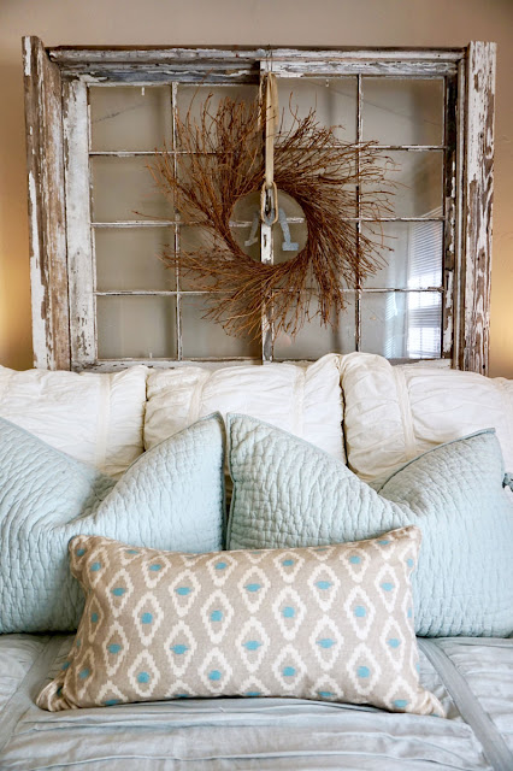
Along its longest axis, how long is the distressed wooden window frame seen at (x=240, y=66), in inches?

Roughly 51.8 inches.

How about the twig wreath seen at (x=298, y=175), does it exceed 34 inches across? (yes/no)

No.

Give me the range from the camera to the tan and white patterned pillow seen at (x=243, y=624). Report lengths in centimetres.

Roughly 163.8 centimetres.

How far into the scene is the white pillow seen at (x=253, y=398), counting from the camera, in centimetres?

Roughly 211.7 centimetres.

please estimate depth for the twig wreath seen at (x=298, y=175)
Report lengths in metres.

Roughly 2.485 metres.

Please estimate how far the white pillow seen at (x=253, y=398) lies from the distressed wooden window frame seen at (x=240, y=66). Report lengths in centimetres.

Roughly 101.0 centimetres.

